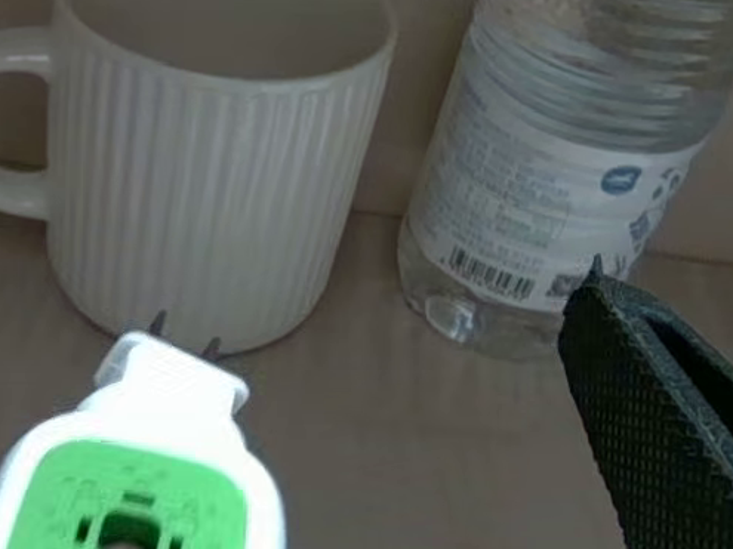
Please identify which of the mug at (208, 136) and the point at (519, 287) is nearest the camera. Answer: It's the mug at (208, 136).
